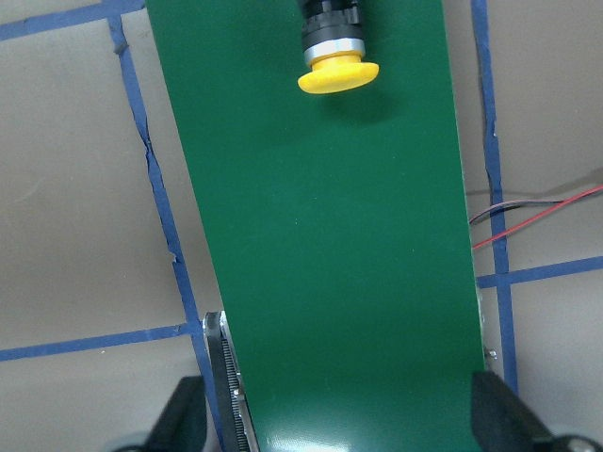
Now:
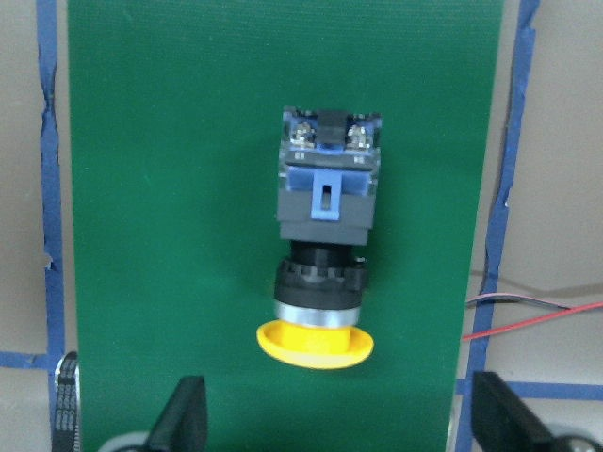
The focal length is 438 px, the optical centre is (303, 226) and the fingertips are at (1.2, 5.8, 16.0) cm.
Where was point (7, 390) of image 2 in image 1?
[165, 354]
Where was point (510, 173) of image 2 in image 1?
[492, 110]
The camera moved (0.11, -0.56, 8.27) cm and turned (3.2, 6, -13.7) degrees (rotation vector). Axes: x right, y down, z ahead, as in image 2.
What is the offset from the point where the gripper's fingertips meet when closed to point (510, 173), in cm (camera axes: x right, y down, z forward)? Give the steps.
In image 1: (492, 110)
Lens distortion: small
With the camera's turn undone = (492, 110) rotated by (-3.2, -6, 13.7) degrees = (456, 180)
Parallax in x = 456 - 510 = -54 px
Pixels from centre = 456 - 303 = 153 px
Depth = (focal length * move right - pixels from centre * move ahead) / parallax = (438 * 0.11 - 153 * 8.27) / (-54) = (48.18 - 1265.31) / (-54) = -1217.13 / (-54) = 22.5 cm
Right of the camera = (x - centre x) * depth / focal length = (510 - 303) * 22.5 / 438 = 10.6 cm
Down from the camera = (y - centre y) * depth / focal length = (173 - 226) * 22.5 / 438 = -2.7 cm
From the fingertips = (right, down, depth) - fingertips = (10.6, -2.7, 22.5) - (1.2, 5.8, 16.0) = (9.4, -8.5, 6.5) cm
Is that point where the fingertips would close? no
